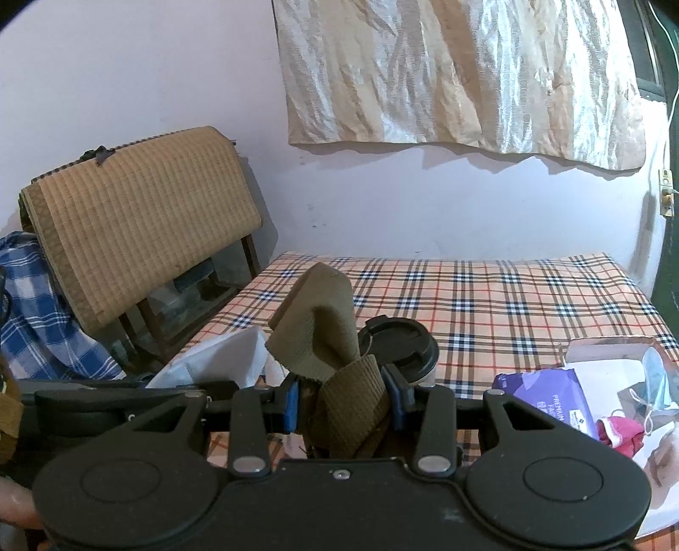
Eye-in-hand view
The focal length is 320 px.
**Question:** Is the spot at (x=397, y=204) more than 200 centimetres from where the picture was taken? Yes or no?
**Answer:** No.

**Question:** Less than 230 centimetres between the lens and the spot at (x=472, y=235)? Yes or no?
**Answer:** Yes.

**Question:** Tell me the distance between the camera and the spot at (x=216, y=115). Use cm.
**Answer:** 112.8 centimetres.

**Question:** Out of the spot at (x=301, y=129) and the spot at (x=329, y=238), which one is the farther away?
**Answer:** The spot at (x=329, y=238).

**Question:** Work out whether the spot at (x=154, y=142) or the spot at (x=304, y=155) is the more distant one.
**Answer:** The spot at (x=304, y=155).

